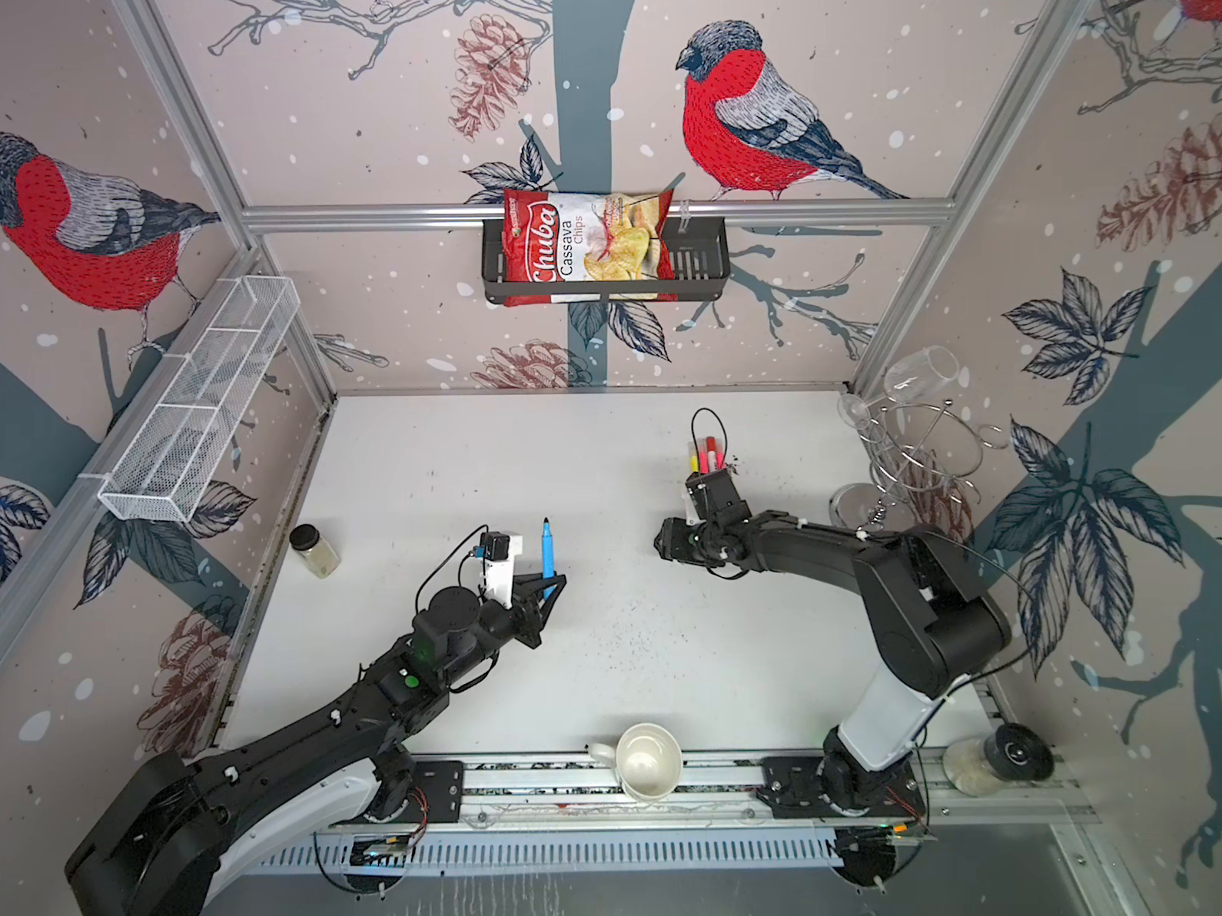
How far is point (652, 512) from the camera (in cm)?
103.4
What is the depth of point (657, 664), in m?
0.858
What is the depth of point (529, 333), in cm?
117.1
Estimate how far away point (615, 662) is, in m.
0.860
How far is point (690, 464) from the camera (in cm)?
110.2
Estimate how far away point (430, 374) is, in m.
1.244
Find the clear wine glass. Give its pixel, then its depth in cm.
(937, 364), 82.2 cm
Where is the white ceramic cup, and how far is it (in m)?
(647, 755), 0.768 m
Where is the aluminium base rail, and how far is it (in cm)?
(479, 815), 72.8 cm
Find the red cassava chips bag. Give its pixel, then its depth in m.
(558, 247), 0.899 m
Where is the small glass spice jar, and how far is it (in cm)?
(309, 543), 88.4 cm
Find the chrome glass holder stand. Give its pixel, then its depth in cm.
(925, 454), 103.2 cm
